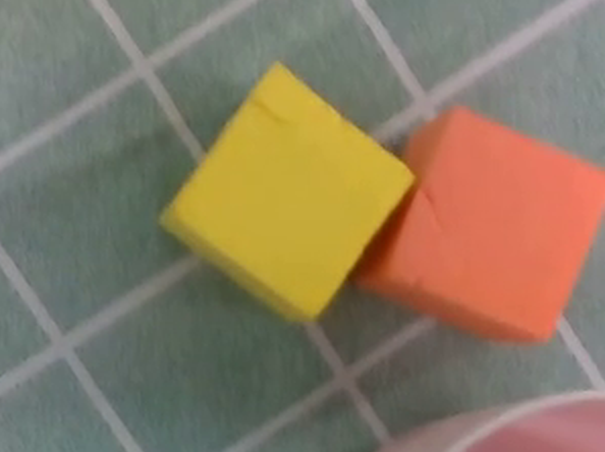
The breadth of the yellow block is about 3.6 centimeters.
